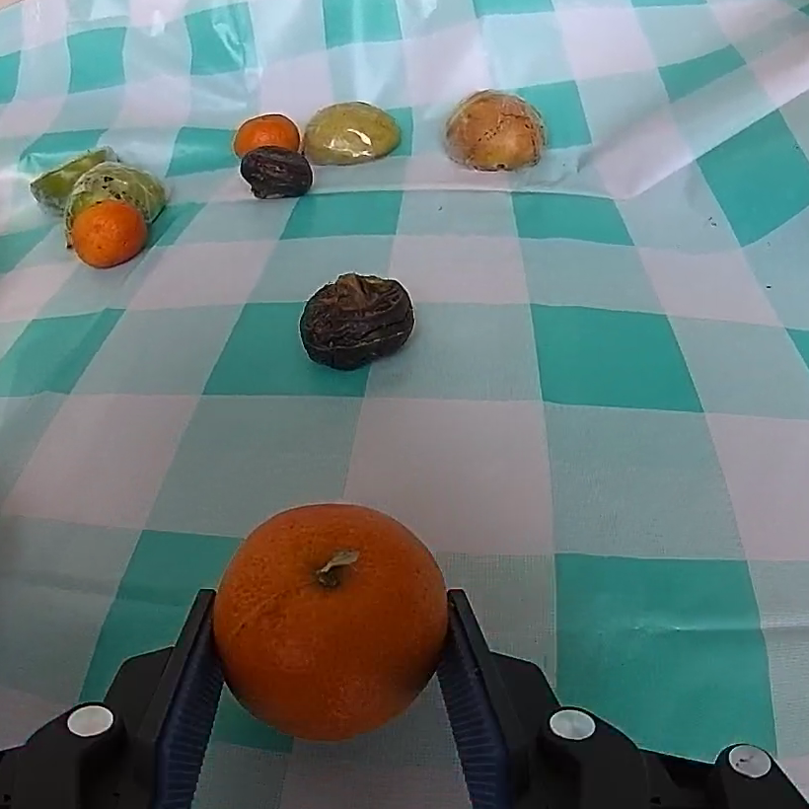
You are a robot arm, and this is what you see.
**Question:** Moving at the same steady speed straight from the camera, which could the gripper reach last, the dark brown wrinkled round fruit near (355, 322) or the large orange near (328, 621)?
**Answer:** the dark brown wrinkled round fruit

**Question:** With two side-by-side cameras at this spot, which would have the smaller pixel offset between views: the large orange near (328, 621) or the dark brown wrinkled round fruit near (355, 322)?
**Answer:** the dark brown wrinkled round fruit

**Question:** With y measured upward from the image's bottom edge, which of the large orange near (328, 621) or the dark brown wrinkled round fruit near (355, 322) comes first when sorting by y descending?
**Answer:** the dark brown wrinkled round fruit

